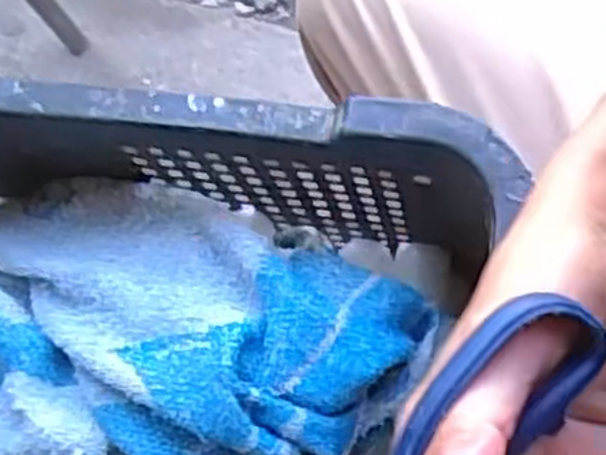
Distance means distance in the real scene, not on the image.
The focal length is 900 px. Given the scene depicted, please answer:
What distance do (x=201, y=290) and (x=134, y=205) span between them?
6.7cm

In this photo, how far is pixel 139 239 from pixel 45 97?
83 mm

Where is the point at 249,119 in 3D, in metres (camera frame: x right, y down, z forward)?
(-0.023, -0.048, 0.424)

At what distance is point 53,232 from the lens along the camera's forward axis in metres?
0.50

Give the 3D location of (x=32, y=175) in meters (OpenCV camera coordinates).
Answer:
(-0.147, -0.027, 0.529)

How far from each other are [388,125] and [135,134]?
0.12m

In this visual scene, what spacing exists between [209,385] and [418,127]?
5.86 inches

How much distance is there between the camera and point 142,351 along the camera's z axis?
17.17 inches

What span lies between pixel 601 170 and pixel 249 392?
0.21m

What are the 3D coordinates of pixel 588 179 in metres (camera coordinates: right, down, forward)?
(0.090, -0.015, 0.276)

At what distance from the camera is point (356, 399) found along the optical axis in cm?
42.8

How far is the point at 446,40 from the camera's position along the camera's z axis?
534 mm

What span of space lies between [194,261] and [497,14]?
23.0 cm

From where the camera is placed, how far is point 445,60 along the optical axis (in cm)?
52.8

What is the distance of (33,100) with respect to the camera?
44.6 cm

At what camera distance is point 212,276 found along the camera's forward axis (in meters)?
0.46

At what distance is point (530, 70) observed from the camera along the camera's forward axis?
508 mm

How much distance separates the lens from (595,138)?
28.5cm
